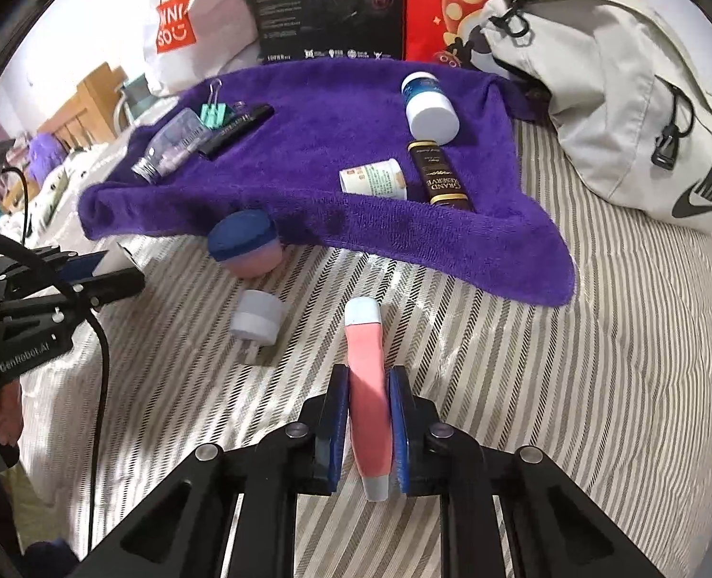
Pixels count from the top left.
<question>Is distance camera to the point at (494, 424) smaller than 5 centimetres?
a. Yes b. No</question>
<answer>b. No</answer>
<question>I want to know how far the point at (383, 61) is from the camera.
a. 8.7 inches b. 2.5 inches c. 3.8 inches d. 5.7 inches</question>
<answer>a. 8.7 inches</answer>
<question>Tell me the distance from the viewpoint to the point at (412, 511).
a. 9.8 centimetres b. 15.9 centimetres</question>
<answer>a. 9.8 centimetres</answer>
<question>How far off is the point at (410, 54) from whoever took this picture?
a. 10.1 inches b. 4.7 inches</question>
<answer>a. 10.1 inches</answer>
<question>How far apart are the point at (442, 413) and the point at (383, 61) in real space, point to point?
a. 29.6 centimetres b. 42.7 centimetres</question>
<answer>a. 29.6 centimetres</answer>
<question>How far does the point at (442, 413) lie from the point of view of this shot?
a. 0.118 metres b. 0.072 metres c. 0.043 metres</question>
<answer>a. 0.118 metres</answer>
